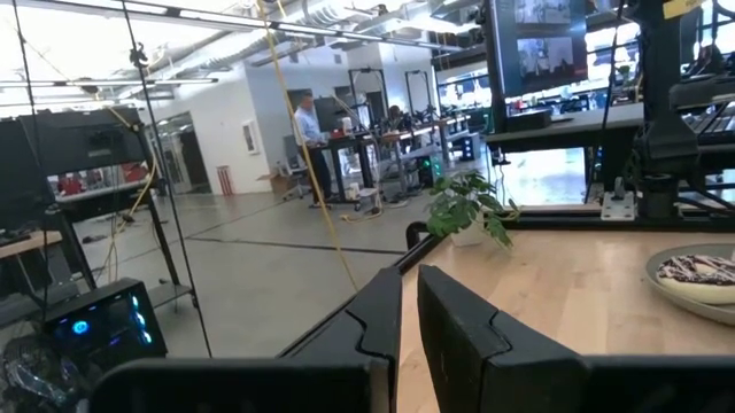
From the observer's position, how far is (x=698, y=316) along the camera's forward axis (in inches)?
15.41

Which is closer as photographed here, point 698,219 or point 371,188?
point 698,219

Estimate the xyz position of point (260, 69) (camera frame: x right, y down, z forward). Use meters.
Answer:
(-1.592, -2.030, 5.340)

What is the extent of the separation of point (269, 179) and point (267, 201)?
41.2 cm

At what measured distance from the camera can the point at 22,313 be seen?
1777 millimetres

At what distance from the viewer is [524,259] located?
59.8 cm

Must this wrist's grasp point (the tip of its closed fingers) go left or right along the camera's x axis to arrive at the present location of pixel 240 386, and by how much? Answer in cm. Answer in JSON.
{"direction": "left", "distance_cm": 2.2}

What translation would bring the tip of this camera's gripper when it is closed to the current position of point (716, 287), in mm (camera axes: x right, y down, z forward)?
(359, 64, 284)

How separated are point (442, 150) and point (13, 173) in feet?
12.97

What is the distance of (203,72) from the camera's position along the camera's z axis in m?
5.25

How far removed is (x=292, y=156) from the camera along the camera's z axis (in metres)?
5.67

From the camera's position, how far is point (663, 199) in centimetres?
60.8

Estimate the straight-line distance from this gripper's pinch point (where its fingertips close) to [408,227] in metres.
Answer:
0.69

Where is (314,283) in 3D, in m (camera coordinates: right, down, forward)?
(-0.403, 0.527, 2.656)

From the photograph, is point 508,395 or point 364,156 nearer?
point 508,395

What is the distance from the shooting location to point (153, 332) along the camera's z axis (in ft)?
6.63

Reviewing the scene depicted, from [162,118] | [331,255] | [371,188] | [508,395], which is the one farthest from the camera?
[162,118]

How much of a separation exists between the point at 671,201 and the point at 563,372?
29.17 inches

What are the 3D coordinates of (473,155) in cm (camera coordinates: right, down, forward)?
(134.7, -71.6, 486.0)

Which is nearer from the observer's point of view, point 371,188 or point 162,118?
point 371,188

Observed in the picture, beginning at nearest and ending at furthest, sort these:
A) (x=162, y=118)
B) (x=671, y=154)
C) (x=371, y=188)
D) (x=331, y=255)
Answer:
1. (x=671, y=154)
2. (x=331, y=255)
3. (x=371, y=188)
4. (x=162, y=118)

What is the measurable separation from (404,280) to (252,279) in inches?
101.22

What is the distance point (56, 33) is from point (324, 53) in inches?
118.43

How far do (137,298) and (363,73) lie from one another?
3713 millimetres

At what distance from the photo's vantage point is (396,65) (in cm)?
514.5

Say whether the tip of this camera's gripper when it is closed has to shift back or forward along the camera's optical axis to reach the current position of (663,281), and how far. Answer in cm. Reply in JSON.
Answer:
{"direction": "forward", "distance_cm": 31.7}

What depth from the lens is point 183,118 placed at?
17.879 ft
